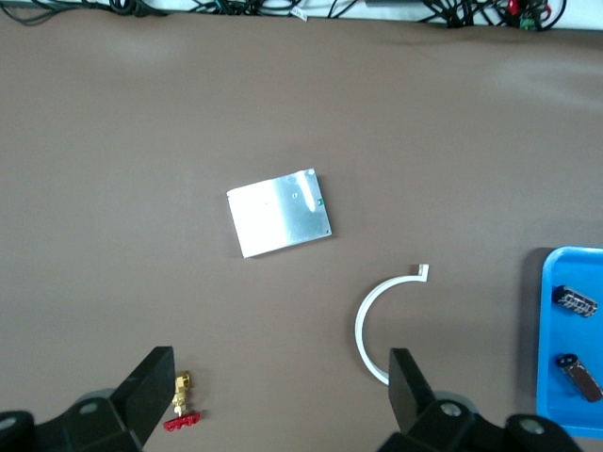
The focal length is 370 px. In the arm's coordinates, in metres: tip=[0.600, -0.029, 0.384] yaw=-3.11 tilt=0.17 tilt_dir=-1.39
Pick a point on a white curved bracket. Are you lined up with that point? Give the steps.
White curved bracket: pixel (359, 326)
Going straight down, the gripper lands at: (305, 291)
Offset right in the picture ≈ 0.077 m
Offset up in the picture ≈ -0.048 m
Picture right, in the arm's axes = (cos(yaw), sin(yaw)) = (cos(-3.11), sin(-3.11)) = (-1.000, -0.032)
Picture up, in the arm's axes = (-sin(yaw), cos(yaw)) = (0.032, -1.000)
Move = offset right × picture right + offset up × picture up = 0.077 × (-1.000, -0.032) + (-0.048) × (0.032, -1.000) = (-0.079, 0.046) m
New position = tip + move = (0.600, -0.029) + (-0.079, 0.046) = (0.521, 0.017) m
Length of the move = √((-0.079)² + 0.046²) = 0.091 m
Lined up (within 0.02 m)? 0.091 ≥ 0.02, so no
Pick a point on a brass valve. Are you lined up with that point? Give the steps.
Brass valve: pixel (181, 405)
Going straight down, the gripper lands at: (305, 291)
Offset right in the picture ≈ -0.186 m
Offset up in the picture ≈ -0.161 m
Picture right, in the arm's axes = (cos(yaw), sin(yaw)) = (cos(-3.11), sin(-3.11)) = (-1.000, -0.032)
Picture up, in the arm's axes = (-sin(yaw), cos(yaw)) = (0.032, -1.000)
Move = offset right × picture right + offset up × picture up = -0.186 × (-1.000, -0.032) + (-0.161) × (0.032, -1.000) = (0.181, 0.167) m
New position = tip + move = (0.600, -0.029) + (0.181, 0.167) = (0.781, 0.138) m
Length of the move = √(0.181² + 0.167²) = 0.246 m
Lined up (within 0.02 m)? 0.246 ≥ 0.02, so no
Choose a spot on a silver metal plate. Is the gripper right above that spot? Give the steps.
Silver metal plate: pixel (280, 213)
Going straight down, the gripper lands at: (305, 291)
Offset right in the picture ≈ -0.033 m
Offset up in the picture ≈ 0.115 m
Picture right, in the arm's axes = (cos(yaw), sin(yaw)) = (cos(-3.11), sin(-3.11)) = (-1.000, -0.032)
Picture up, in the arm's axes = (-sin(yaw), cos(yaw)) = (0.032, -1.000)
Move = offset right × picture right + offset up × picture up = -0.033 × (-1.000, -0.032) + 0.115 × (0.032, -1.000) = (0.037, -0.114) m
New position = tip + move = (0.600, -0.029) + (0.037, -0.114) = (0.637, -0.143) m
Length of the move = √(0.037² + (-0.114)²) = 0.120 m
Lined up (within 0.02 m)? 0.120 ≥ 0.02, so no
